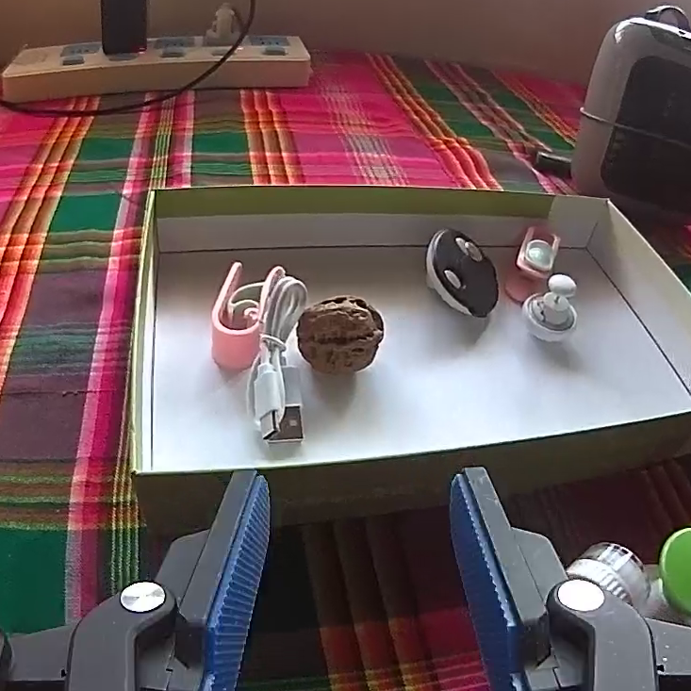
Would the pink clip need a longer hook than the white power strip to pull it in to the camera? No.
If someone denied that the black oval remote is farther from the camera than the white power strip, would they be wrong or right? Right.
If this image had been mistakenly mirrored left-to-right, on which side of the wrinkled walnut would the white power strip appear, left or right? Right.
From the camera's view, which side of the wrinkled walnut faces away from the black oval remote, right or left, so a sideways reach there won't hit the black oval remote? Left.
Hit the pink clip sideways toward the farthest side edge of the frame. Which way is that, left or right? Right.
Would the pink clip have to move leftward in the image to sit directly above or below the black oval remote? No.
